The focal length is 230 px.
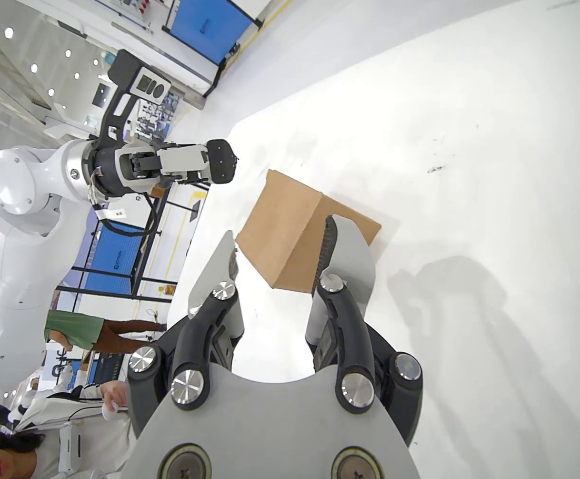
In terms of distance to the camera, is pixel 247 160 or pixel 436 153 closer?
pixel 436 153

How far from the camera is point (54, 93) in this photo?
340.4cm

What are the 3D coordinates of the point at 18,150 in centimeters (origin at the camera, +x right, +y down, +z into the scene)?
(-30.0, -9.8, 21.7)

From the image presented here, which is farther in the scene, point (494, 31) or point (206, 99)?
point (206, 99)

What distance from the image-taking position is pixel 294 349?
0.255 meters

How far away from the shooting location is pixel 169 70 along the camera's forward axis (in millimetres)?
3240

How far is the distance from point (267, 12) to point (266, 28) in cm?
24.8

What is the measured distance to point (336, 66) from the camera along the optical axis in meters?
1.399

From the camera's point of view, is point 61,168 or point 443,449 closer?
point 443,449

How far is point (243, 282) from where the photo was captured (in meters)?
0.377

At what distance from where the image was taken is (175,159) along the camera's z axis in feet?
0.651

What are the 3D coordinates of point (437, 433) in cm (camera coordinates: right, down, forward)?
(9.3, 12.3, 14.2)

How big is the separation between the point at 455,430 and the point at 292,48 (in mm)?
2567

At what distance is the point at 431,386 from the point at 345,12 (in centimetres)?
214.8

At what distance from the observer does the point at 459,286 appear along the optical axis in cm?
15.4

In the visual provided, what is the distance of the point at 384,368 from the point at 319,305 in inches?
1.09

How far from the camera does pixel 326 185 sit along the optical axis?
0.922ft

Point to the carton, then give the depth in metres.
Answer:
[286,229], 0.176 metres
